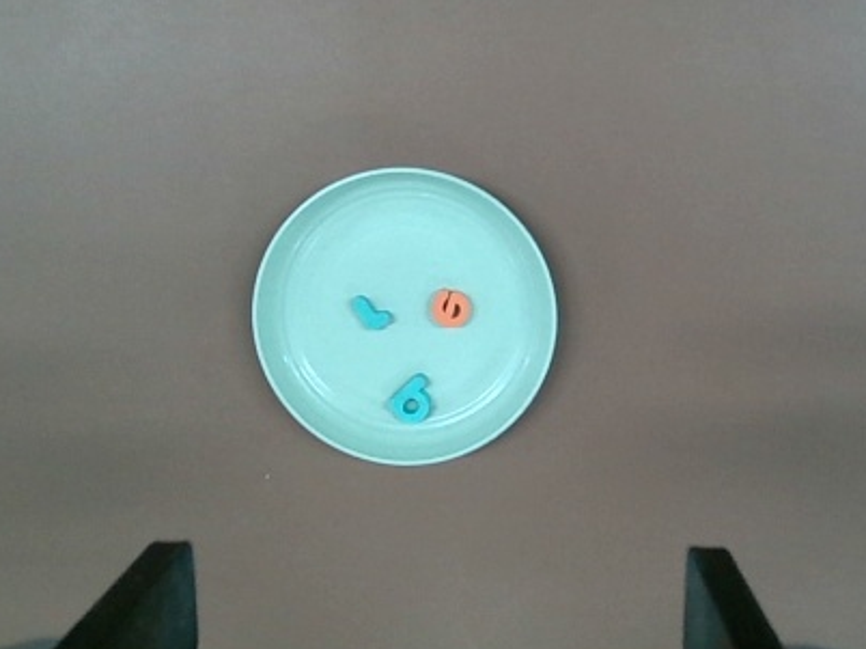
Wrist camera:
Pointing the fingers straight at the round mint-green plate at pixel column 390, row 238 calls for a shift of 60 millimeters to the left and 30 millimeters up.
From the lens, the round mint-green plate is about 554 millimeters away.
